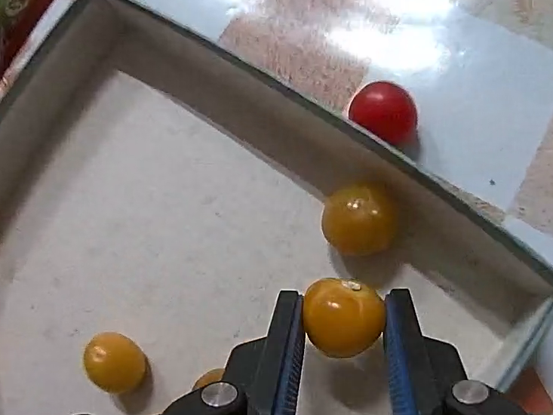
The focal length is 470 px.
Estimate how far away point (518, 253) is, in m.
0.11
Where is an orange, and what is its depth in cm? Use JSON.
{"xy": [342, 312], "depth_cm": 11.1}
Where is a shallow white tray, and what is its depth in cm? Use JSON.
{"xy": [145, 186], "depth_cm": 16.7}
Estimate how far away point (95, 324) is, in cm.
15.5
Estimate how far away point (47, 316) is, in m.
0.16
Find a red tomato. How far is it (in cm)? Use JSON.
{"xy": [383, 108], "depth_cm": 14.2}
